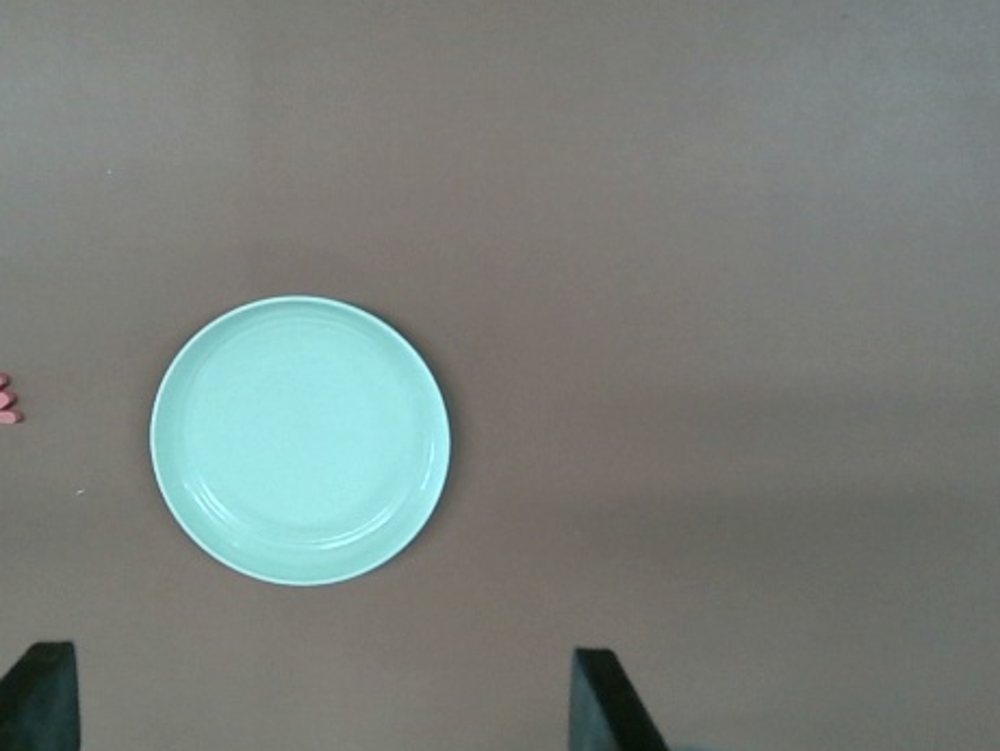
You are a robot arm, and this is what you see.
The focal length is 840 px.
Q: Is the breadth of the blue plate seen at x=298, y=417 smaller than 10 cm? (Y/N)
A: N.
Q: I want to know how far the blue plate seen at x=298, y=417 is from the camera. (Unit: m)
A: 0.574
